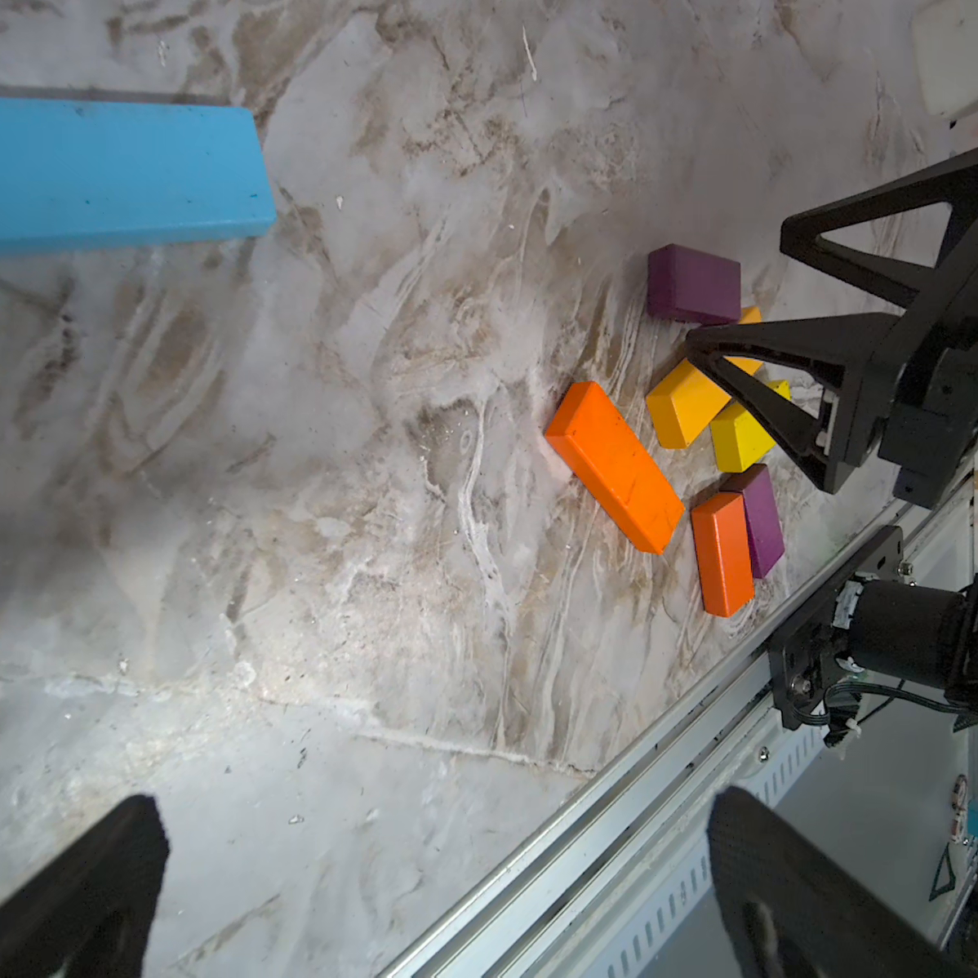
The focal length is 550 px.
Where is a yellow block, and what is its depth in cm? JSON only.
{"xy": [742, 442], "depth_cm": 30.5}
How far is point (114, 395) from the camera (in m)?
0.16
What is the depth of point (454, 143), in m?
0.21
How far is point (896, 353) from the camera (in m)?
0.17
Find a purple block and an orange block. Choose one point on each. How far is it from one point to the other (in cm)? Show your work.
Purple block: at (693, 282), depth ≈ 27.0 cm
Orange block: at (589, 435), depth ≈ 24.0 cm
Gap across the image ≈ 9.5 cm
Depth gap = 27.0 - 24.0 = 3.0 cm
Distance = √(gap across the image² + depth gap²) = √(9.5² + 3.0²) = 10.0 cm
